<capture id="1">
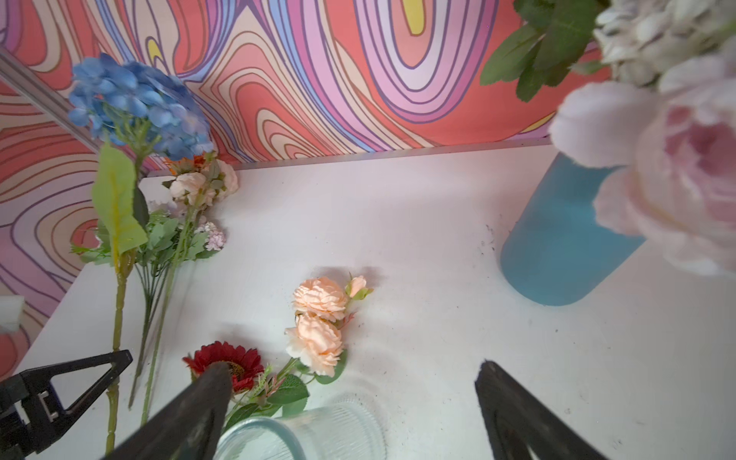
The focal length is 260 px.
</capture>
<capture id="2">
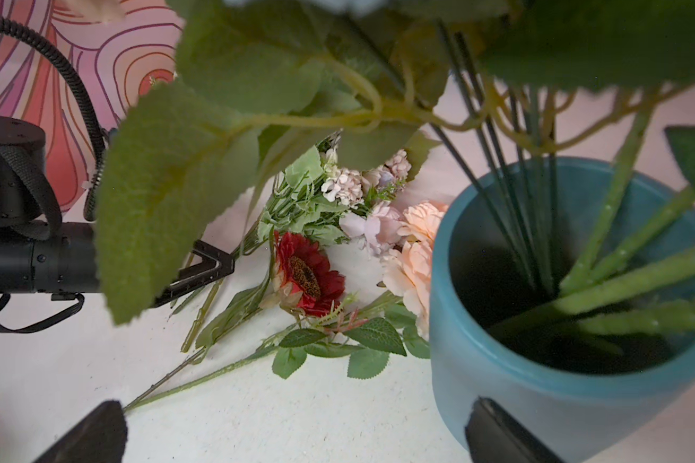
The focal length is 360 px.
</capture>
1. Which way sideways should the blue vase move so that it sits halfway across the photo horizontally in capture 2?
left
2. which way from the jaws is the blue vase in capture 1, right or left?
right
